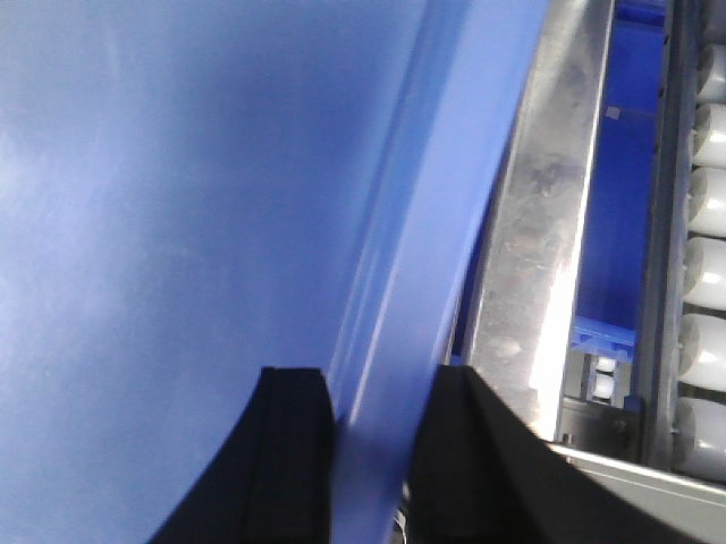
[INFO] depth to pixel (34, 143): 18.1cm
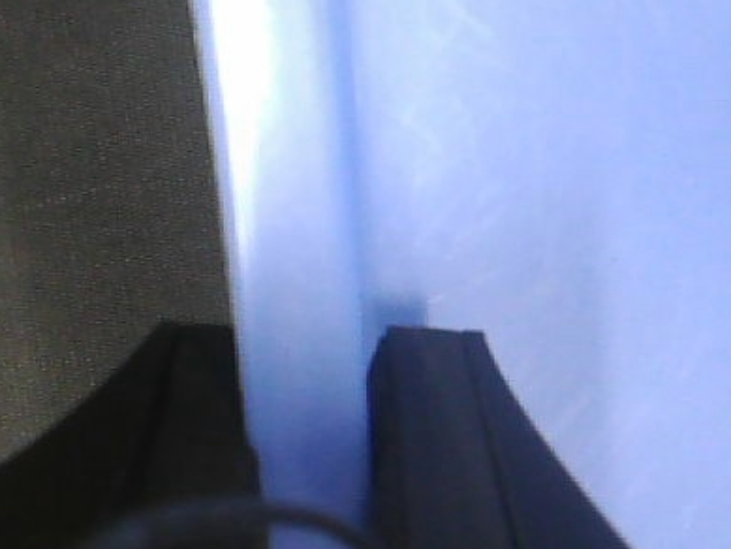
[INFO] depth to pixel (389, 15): 14.4cm
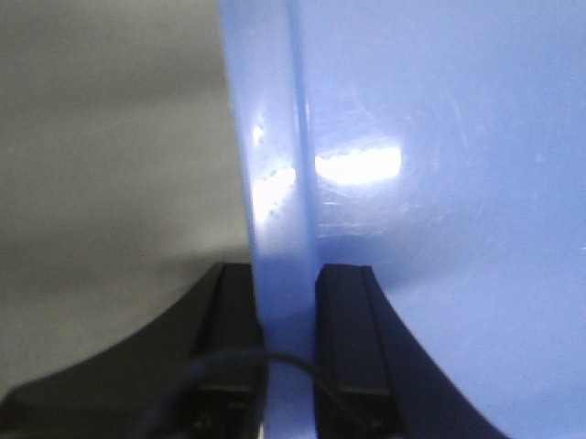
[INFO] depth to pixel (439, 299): 14.3cm
